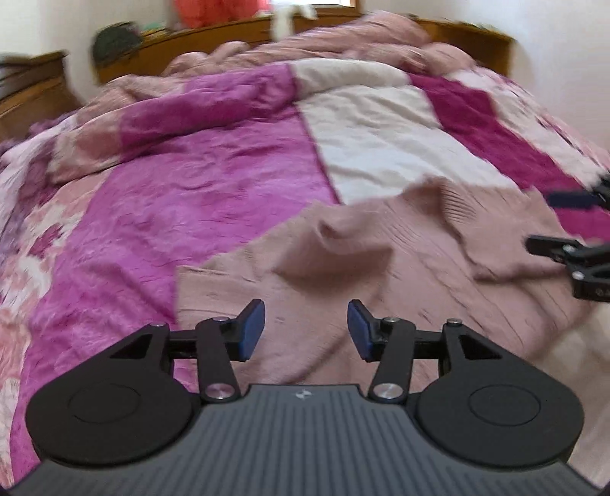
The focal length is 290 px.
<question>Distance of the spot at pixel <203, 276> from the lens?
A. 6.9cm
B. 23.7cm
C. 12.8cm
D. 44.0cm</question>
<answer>B. 23.7cm</answer>
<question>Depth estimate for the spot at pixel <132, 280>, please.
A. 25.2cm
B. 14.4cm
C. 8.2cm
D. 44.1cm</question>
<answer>A. 25.2cm</answer>
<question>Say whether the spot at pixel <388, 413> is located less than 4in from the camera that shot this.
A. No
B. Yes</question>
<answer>B. Yes</answer>
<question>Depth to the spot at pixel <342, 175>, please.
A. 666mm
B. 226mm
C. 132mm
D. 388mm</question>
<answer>D. 388mm</answer>
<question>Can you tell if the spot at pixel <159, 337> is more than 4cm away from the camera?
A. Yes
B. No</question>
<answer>A. Yes</answer>
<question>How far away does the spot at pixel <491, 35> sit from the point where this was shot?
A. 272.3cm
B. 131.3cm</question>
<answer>B. 131.3cm</answer>
